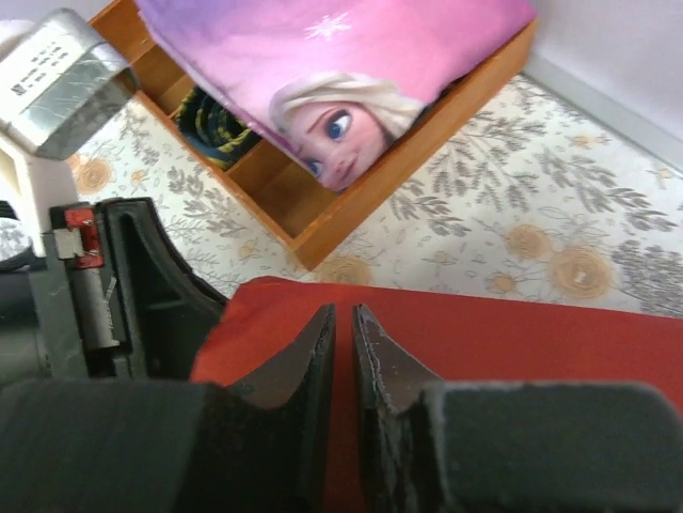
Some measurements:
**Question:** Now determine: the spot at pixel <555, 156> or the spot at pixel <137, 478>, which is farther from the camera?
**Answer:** spot at pixel <555, 156>

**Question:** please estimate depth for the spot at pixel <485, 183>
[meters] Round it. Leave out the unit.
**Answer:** 0.33

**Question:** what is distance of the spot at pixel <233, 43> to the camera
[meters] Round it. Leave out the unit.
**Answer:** 0.31

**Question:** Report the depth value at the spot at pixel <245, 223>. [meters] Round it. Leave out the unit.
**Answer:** 0.36

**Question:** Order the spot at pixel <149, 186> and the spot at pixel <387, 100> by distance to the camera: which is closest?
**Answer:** spot at pixel <387, 100>

